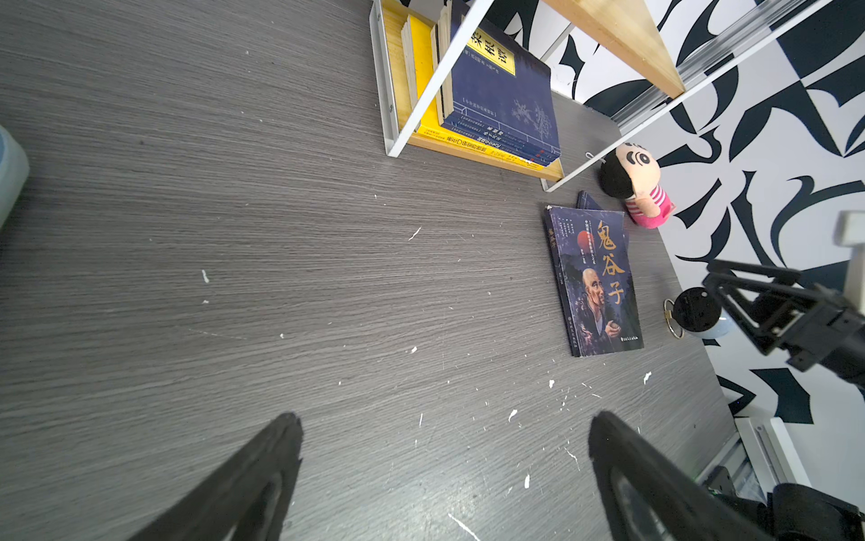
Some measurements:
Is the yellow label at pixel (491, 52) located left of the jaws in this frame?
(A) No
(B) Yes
A
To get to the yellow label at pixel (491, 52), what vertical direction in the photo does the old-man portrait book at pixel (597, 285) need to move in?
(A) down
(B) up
B
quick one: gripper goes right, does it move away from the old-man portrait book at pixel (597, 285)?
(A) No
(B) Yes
A
